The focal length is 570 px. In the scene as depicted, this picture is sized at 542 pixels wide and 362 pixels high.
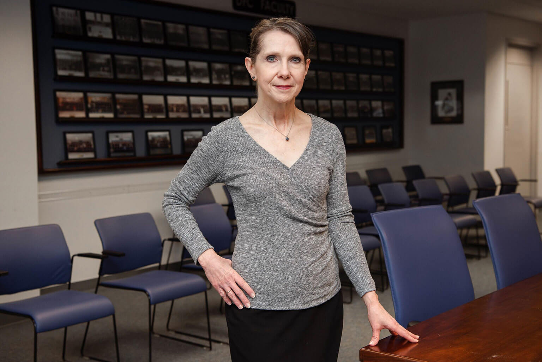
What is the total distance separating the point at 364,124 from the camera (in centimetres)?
832

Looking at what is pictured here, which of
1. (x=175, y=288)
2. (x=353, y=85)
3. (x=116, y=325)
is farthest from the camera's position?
(x=353, y=85)

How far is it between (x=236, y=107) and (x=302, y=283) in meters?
5.10

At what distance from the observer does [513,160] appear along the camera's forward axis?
934 cm

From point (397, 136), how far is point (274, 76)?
303 inches

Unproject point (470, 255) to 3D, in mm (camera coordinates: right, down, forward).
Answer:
(2294, 854, 6582)

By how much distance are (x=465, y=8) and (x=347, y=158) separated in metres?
2.70

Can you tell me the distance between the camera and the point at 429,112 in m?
9.02

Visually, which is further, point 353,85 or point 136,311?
point 353,85

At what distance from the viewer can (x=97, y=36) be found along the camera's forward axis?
5203 mm

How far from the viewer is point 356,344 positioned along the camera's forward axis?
372cm

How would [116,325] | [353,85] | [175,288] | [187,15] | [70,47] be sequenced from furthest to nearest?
[353,85]
[187,15]
[70,47]
[116,325]
[175,288]

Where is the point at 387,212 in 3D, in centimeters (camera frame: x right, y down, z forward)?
(45, 12, 218)

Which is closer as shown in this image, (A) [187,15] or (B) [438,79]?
(A) [187,15]

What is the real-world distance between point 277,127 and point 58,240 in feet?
8.10

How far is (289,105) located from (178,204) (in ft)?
1.37

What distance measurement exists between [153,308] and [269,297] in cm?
329

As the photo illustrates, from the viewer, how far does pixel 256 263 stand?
1.51 meters

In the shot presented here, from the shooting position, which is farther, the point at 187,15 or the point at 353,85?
the point at 353,85

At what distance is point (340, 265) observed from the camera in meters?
6.77

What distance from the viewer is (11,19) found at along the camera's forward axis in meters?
4.23

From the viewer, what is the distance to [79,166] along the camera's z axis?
5.12 metres

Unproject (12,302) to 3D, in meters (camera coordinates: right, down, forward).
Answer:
(-1.43, 0.67, 3.18)
